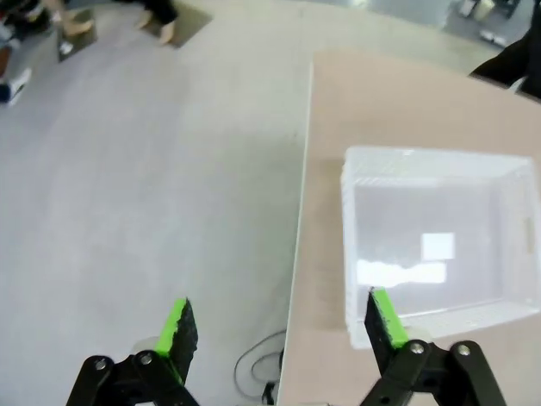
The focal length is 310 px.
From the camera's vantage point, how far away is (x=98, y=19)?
1.449 m

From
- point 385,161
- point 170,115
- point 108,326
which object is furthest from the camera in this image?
point 170,115

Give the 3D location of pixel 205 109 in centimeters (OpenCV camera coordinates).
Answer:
(-28.8, -41.7, 132.5)

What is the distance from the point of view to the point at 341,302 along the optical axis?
364 mm

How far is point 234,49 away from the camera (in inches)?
54.86

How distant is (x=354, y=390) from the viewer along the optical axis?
34.3 centimetres

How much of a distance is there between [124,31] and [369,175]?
1674mm

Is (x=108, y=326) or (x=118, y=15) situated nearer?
(x=108, y=326)

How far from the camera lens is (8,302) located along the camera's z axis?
44.99 inches

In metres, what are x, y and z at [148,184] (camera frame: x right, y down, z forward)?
(-0.517, -0.078, 1.256)

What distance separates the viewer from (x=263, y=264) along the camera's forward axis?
3.940 feet

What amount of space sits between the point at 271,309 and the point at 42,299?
1.092 metres

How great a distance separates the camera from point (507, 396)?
328 millimetres

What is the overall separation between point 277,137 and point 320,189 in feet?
3.108

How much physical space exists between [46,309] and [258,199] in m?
1.135

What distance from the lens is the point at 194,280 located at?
1186 millimetres

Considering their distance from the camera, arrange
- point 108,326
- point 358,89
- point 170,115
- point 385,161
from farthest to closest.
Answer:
1. point 170,115
2. point 108,326
3. point 358,89
4. point 385,161

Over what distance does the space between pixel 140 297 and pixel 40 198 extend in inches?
28.54

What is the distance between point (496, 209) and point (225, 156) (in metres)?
1.061

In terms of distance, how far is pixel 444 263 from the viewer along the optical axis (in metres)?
0.372

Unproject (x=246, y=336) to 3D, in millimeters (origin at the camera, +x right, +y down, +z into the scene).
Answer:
(-93, 524, 1148)

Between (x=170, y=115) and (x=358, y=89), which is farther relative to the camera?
(x=170, y=115)

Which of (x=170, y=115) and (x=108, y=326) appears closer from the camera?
(x=108, y=326)
